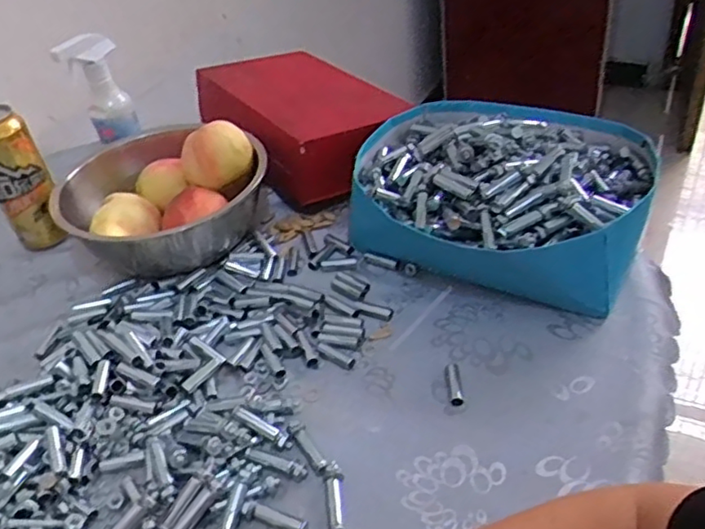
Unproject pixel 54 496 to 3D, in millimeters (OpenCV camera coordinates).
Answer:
(-233, 181, 492)

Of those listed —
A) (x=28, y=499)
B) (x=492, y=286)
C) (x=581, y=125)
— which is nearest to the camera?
(x=28, y=499)

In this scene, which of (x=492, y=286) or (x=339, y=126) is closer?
(x=492, y=286)

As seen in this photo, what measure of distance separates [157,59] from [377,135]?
682 millimetres

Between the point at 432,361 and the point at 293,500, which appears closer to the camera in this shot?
the point at 293,500

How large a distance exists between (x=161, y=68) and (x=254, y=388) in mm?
877

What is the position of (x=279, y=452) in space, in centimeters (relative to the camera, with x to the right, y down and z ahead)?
(-5.9, 15.2, 51.0)

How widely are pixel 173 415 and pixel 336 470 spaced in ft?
0.516

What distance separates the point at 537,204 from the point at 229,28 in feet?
3.143

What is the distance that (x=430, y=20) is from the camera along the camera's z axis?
2.173 m

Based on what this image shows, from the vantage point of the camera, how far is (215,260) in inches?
27.75

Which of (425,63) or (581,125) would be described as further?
(425,63)

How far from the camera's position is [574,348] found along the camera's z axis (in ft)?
1.867

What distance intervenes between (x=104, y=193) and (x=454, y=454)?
498 millimetres

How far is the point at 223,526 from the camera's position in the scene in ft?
1.531

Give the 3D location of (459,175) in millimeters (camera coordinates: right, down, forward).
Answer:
(106, -87, 621)

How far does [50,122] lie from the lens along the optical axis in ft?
3.320

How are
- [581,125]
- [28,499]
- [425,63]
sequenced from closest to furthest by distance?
[28,499] < [581,125] < [425,63]

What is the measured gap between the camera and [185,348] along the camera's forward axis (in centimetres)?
60.2

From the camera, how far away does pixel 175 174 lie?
0.735 meters

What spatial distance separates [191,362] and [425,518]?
25.3 centimetres

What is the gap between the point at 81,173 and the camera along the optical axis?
2.281ft

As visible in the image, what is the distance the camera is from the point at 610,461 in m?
0.479
